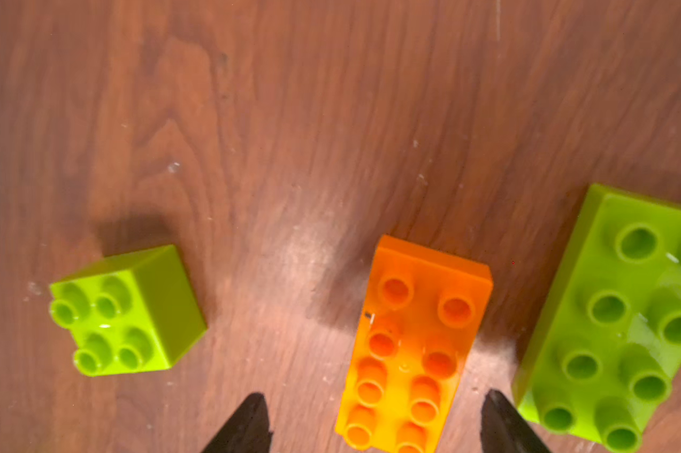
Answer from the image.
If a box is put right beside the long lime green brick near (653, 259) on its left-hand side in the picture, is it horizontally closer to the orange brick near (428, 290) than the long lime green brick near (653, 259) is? yes
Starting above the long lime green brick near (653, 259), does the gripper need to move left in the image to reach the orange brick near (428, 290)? yes
